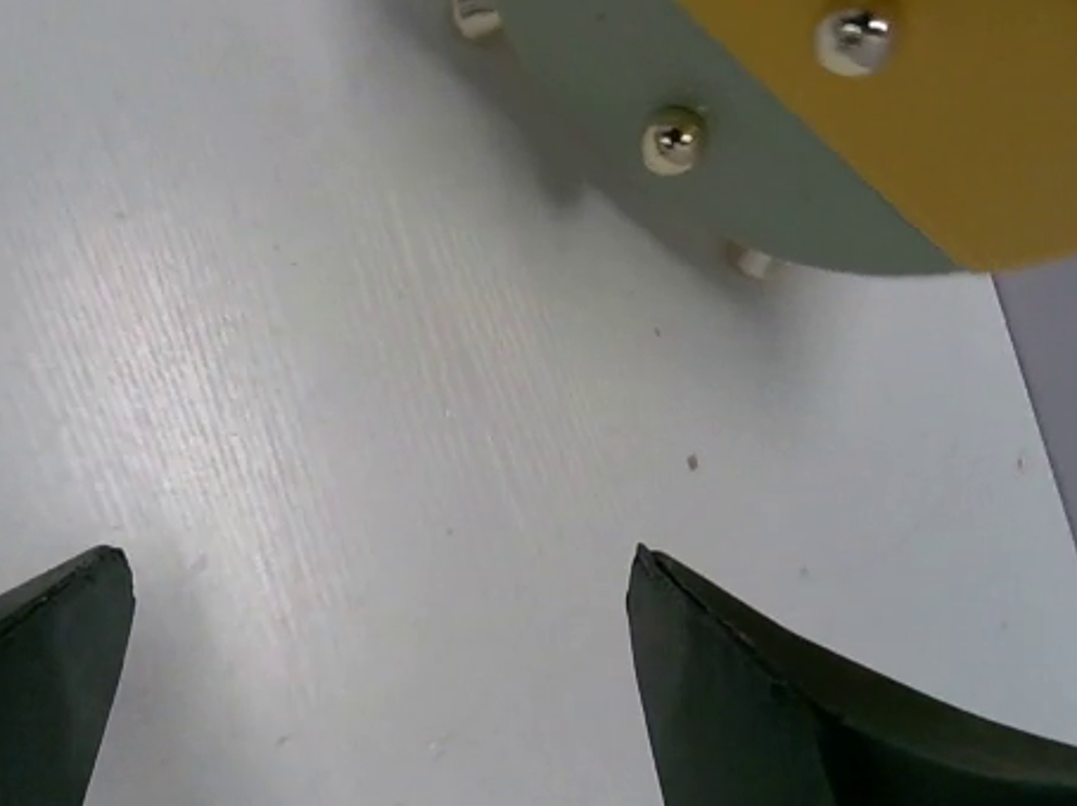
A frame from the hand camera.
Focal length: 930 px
Prompt: Before I do anything, I need to know how wide the small chrome knob at column 672, row 141 is.
A) 21 millimeters B) 10 millimeters
Response: A) 21 millimeters

